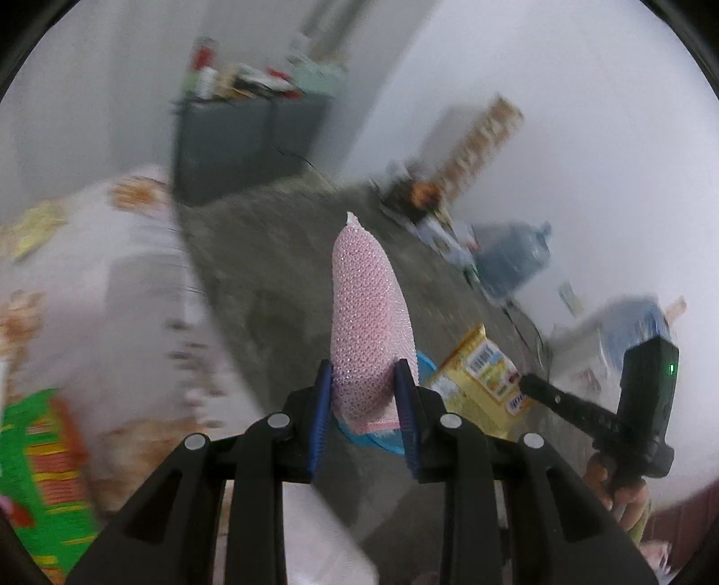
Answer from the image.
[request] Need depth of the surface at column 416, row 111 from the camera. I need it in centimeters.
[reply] 107.1
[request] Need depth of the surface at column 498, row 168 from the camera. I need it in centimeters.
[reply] 116.2
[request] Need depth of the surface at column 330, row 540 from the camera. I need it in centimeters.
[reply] 17.6
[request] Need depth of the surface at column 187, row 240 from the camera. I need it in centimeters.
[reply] 76.0
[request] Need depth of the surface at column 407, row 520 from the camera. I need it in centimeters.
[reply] 59.9
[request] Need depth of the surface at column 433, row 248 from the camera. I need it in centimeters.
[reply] 129.3
